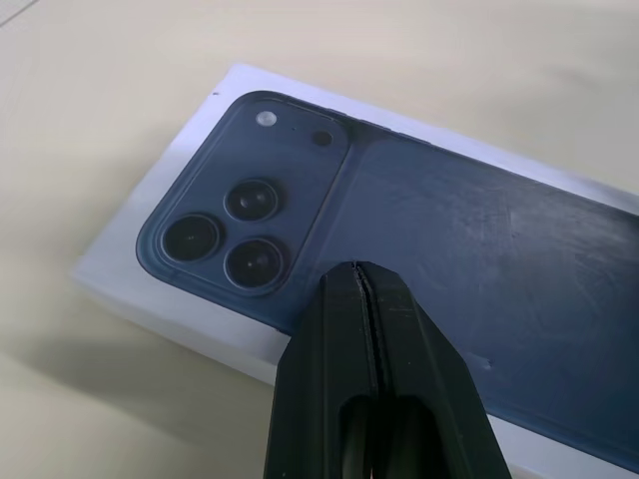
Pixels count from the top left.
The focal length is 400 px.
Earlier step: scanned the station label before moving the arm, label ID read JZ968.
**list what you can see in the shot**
A white box with a dark blue phone pictured on top, a pale tabletop, and the dark gripper jaws.

**Please determine how far apart the white box at [151, 200] and the point at [477, 205] are. In inches, please.**
3.7

**Let me know the depth of the point at [554, 401]. In inches, please.**
3.5

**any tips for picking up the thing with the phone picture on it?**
Grip it gently by its sides and avoid pressing or scraping the printed top.

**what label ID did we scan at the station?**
The station label ID was JZ968.

**Looking at this photo, what's the depth of the point at [446, 303] (inches)?**
3.9

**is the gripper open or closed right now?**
The gripper looks closed, with its dark jaws together and only a thin seam between the tips.

**Give me the range from the camera to the white box at [151, 200]. In inches, please.**
4.1

